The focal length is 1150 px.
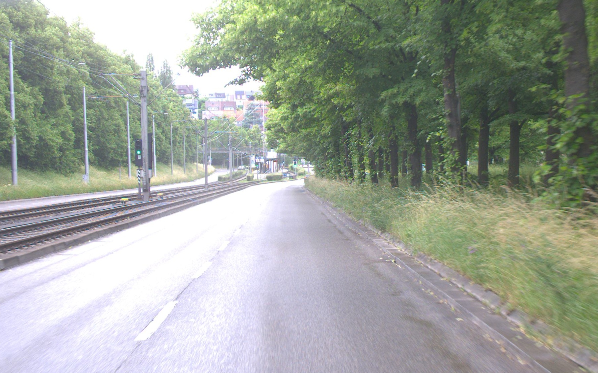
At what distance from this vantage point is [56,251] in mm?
21334

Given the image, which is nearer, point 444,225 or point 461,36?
point 444,225

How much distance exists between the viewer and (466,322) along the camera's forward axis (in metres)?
11.7

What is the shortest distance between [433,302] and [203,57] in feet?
59.1

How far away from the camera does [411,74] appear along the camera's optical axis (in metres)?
30.0

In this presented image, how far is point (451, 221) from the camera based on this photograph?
18.4m

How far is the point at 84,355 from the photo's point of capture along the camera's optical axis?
952 cm

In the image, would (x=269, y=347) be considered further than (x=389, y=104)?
No

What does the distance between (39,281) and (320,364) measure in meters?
7.85

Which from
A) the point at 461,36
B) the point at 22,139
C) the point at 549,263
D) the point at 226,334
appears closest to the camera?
the point at 549,263

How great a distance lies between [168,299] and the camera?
44.7 ft

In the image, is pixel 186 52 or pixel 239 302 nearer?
pixel 239 302

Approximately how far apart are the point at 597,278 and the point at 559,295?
1.97ft

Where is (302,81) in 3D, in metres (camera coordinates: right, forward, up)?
(0.08, 31.62, 2.86)

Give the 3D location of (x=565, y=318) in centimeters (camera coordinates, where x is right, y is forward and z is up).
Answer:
(212, 916, -105)

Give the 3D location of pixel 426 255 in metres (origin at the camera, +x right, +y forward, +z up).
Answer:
(2.10, 18.98, -1.14)

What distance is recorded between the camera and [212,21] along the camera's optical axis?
3029 cm

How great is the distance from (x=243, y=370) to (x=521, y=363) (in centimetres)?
221

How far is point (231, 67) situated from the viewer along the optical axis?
31.0 metres

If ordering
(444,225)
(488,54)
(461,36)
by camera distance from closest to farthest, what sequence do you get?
(444,225) → (461,36) → (488,54)

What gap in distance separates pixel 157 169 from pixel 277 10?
37834mm

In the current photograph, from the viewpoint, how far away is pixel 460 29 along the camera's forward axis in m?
24.0

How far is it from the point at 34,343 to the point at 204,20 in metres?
20.9
